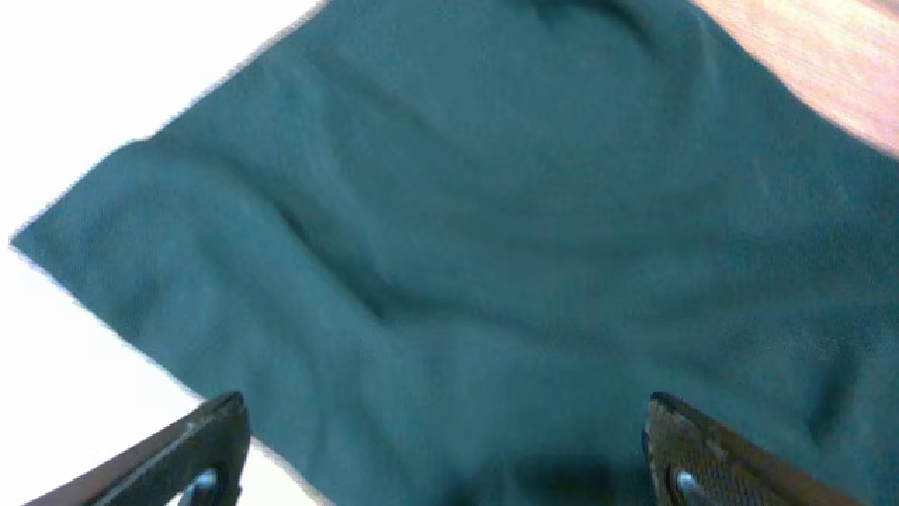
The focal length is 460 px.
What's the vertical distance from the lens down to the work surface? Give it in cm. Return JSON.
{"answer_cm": 24.4}
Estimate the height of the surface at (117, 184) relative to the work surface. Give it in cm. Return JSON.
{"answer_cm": 0.0}
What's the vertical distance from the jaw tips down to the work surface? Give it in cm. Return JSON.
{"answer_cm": 14.6}
